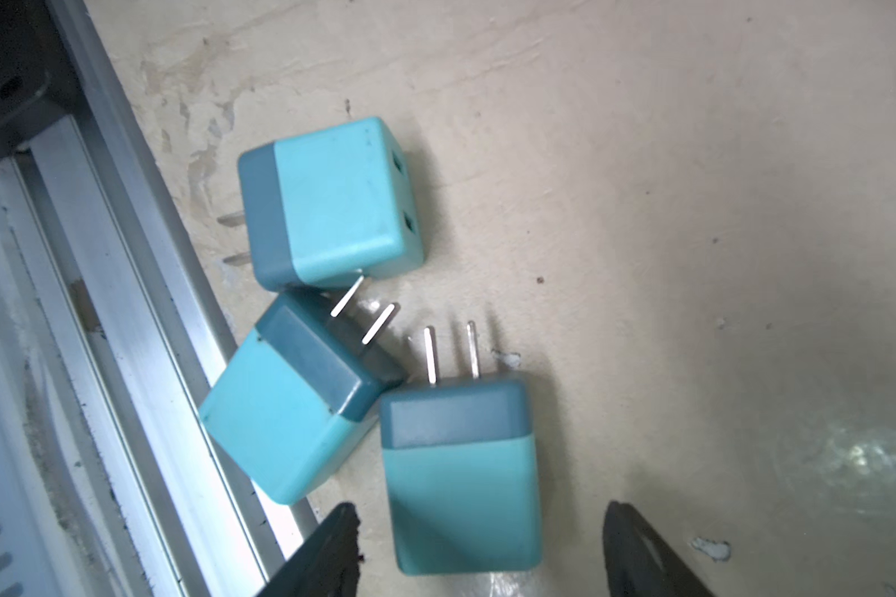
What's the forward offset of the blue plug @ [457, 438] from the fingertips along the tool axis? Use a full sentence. Along the tool axis, the blue plug @ [457, 438] sits beyond the tool tip by 12mm.
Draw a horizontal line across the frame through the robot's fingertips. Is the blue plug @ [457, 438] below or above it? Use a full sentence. The blue plug @ [457, 438] appears above the robot's fingertips in the frame.
